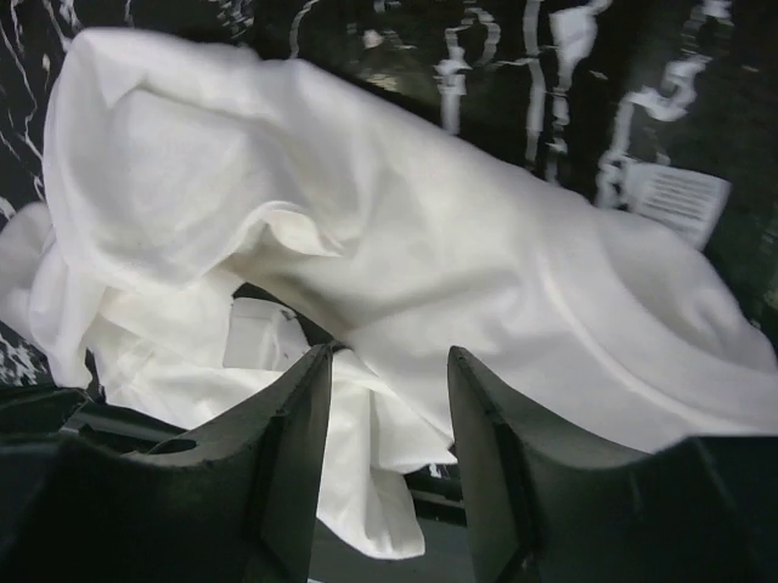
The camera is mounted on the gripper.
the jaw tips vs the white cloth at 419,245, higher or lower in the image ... lower
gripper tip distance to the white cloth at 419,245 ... 8.1 cm
